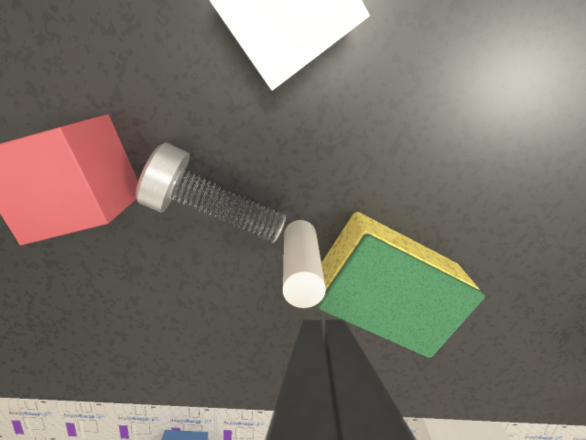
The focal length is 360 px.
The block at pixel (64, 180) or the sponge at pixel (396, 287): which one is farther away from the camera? sponge
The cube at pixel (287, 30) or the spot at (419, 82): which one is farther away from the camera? spot at (419, 82)
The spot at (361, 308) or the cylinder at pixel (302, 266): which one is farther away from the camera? spot at (361, 308)
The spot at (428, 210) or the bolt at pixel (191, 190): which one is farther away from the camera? spot at (428, 210)
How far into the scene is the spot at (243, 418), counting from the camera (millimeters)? 1615
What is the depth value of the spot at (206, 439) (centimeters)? 160.8
